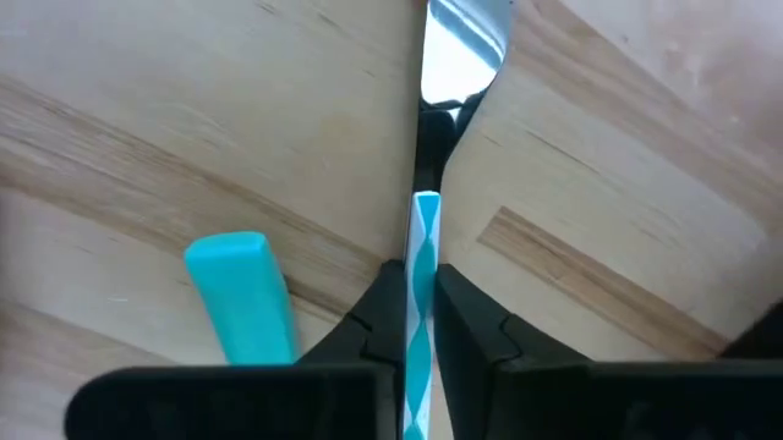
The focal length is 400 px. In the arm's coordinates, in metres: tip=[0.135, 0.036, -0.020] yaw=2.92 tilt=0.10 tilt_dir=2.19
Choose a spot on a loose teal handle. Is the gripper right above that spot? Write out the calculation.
Loose teal handle: pixel (245, 300)
Where the gripper would land: (428, 287)
Gap right in the image ≈ -0.045 m
Gap up in the image ≈ 0.007 m, ignoring height (the point only appears below the landing spot because of the viewpoint)
Image right, in the arm's axes = (cos(yaw), sin(yaw)) = (cos(2.92), sin(2.92)) = (-0.976, 0.220)
Image up, in the arm's axes = (-sin(yaw), cos(yaw)) = (-0.220, -0.976)
Move = gap right × image right + gap up × image up = -0.045 × (-0.976, 0.220) + 0.007 × (-0.220, -0.976) = (0.042, -0.017) m
Target = tip + move = (0.135, 0.036) + (0.042, -0.017) = (0.177, 0.019) m
Distance to move = √(0.042² + (-0.017)²) = 0.045 m
Lined up (within 0.02 m)? 0.045 ≥ 0.02, so no
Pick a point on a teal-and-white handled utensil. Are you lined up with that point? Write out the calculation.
Teal-and-white handled utensil: pixel (423, 245)
Where the gripper would land: (428, 287)
Gap right in the image ≈ -0.003 m
Gap up in the image ≈ 0.017 m
Image right, in the arm's axes = (cos(yaw), sin(yaw)) = (cos(2.92), sin(2.92)) = (-0.976, 0.220)
Image up, in the arm's axes = (-sin(yaw), cos(yaw)) = (-0.220, -0.976)
Move = gap right × image right + gap up × image up = -0.003 × (-0.976, 0.220) + 0.017 × (-0.220, -0.976) = (-0.001, -0.017) m
Target = tip + move = (0.135, 0.036) + (-0.001, -0.017) = (0.134, 0.019) m
Distance to move = √((-0.001)² + (-0.017)²) = 0.017 m
Lined up (within 0.02 m)? 0.017 < 0.02, so yes
